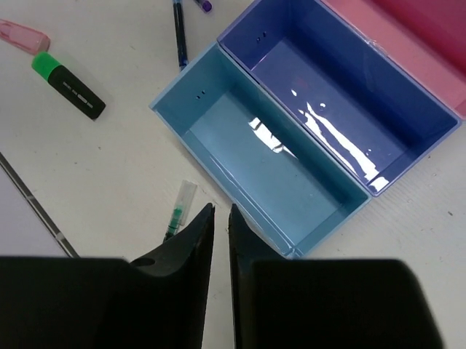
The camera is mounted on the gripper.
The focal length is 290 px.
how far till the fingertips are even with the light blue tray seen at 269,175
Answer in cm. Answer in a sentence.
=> Projected onto the approach axis, the distance from the fingertips to the light blue tray seen at 269,175 comes to 9.5cm.
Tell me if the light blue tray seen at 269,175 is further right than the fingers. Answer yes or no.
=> Yes
